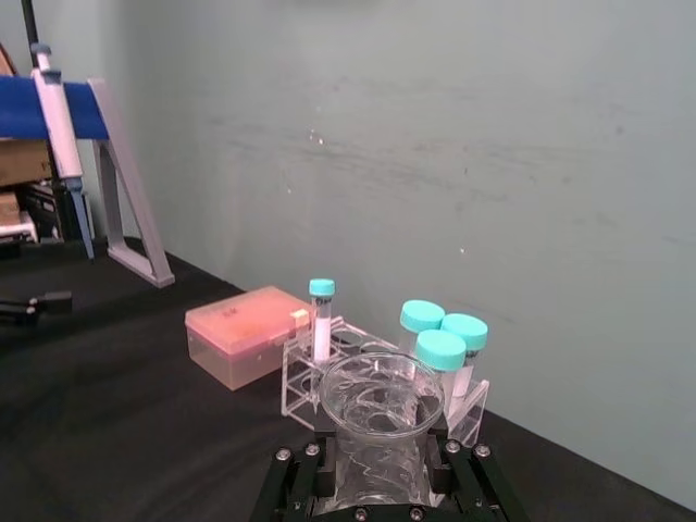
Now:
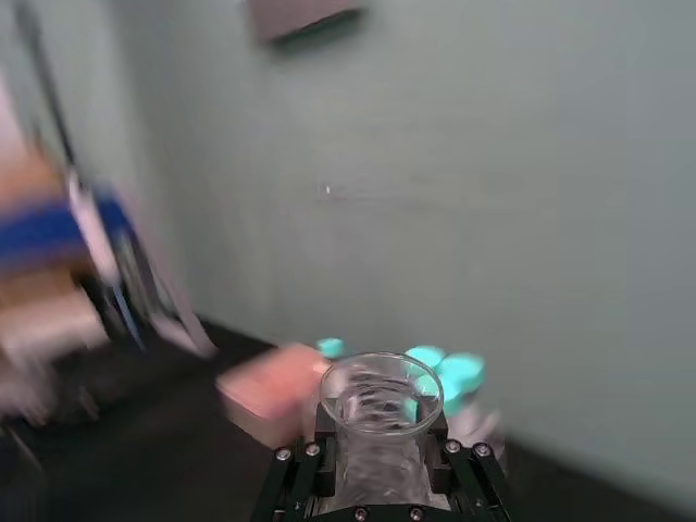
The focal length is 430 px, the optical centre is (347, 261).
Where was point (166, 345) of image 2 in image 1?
[120, 269]
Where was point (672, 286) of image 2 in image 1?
[651, 294]
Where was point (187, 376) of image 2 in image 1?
[141, 303]
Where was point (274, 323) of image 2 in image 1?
[233, 274]
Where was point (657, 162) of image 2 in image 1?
[667, 168]
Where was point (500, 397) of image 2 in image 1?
hidden
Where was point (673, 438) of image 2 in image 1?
[616, 440]
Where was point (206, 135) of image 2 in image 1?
[195, 59]
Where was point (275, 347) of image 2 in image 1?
[242, 290]
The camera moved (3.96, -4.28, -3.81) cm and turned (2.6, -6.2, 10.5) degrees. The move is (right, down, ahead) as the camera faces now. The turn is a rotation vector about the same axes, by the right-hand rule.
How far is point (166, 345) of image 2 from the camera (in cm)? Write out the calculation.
In image 1: (120, 269)
Lens distortion: small
Without the rotation = (120, 269) rotated by (-2.6, 6.2, -10.5) degrees = (182, 323)
Disparity in y = 323 - 345 = -22 px
Pixels from centre = 323 - 261 = 62 px
Depth = (focal length × move down - pixels from centre × move ahead) / disparity = (430 × (-4.28) - 62 × (-3.81)) / (-22) = (-1840.4 - (-236.22)) / (-22) = -1604.18 / (-22) = 72.9 cm
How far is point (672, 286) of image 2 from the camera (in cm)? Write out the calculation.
In image 1: (651, 294)
Lens distortion: small
Without the rotation = (651, 294) rotated by (-2.6, 6.2, -10.5) degrees = (730, 252)
Disparity in x = 730 - 672 = 58 px
Pixels from centre = 730 - 347 = 383 px
Depth = (focal length × move right - pixels from centre × move ahead) / disparity = (430 × 3.96 - 383 × (-3.81)) / 58 = (1702.8 - (-1459.23)) / 58 = 3162.03 / 58 = 54.5 cm
